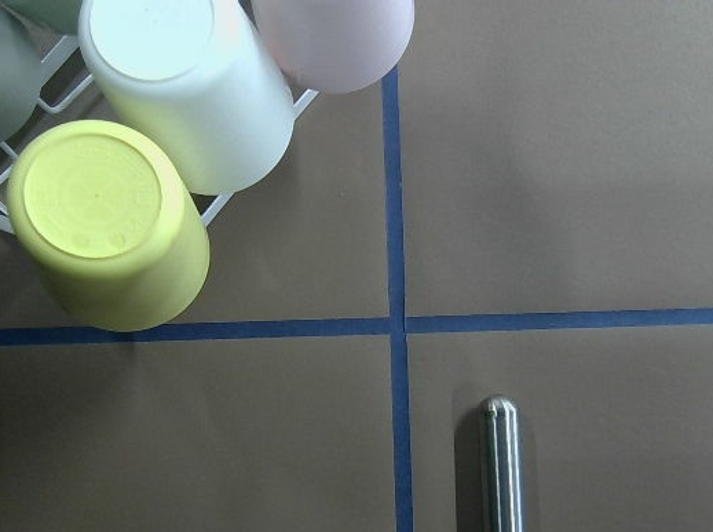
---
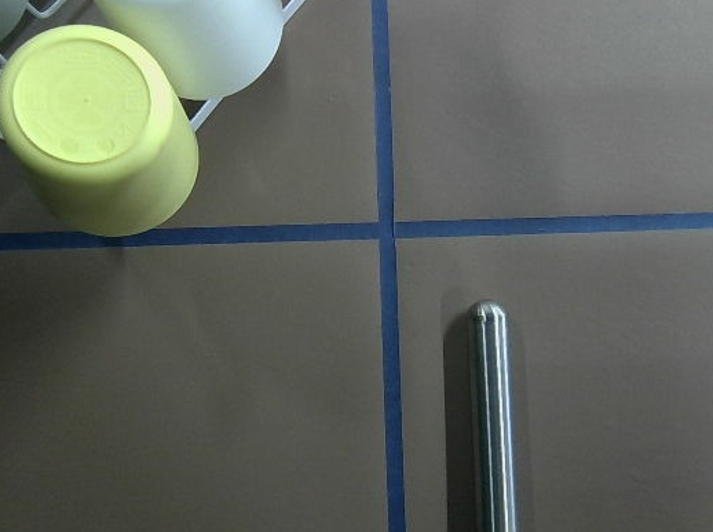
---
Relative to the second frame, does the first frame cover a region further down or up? up
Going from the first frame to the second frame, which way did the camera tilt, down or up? down
